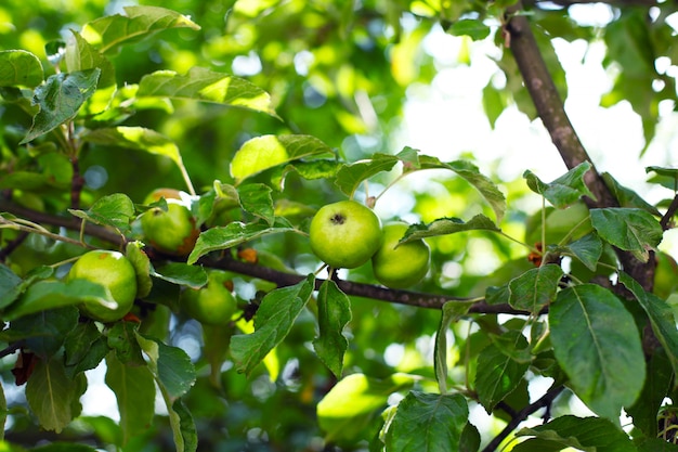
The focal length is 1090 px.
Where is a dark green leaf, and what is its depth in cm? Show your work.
Location: (206, 89)
Endpoints: (141, 79), (270, 98)
Apparent size = √((270 − 141)² + (98 − 79)²) = 130 px
True size ≈ 8.6 cm
Depth = focal length × true size / apparent size = 1090 × 8.6 / 130 = 72.1 cm
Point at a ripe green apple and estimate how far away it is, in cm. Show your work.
Location: (344, 234)
Endpoints: (310, 239), (380, 229)
Apparent size = √((380 − 310)² + (239 − 229)²) = 71 px
True size ≈ 4.2 cm
Depth = focal length × true size / apparent size = 1090 × 4.2 / 71 = 64.5 cm
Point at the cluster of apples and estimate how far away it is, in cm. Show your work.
Location: (367, 243)
Endpoints: (311, 220), (427, 270)
Apparent size = √((427 − 311)² + (270 − 220)²) = 126 px
True size ≈ 7.6 cm
Depth = focal length × true size / apparent size = 1090 × 7.6 / 126 = 65.7 cm
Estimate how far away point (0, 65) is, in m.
0.661
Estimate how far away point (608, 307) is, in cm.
57.3
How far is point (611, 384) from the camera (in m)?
0.538
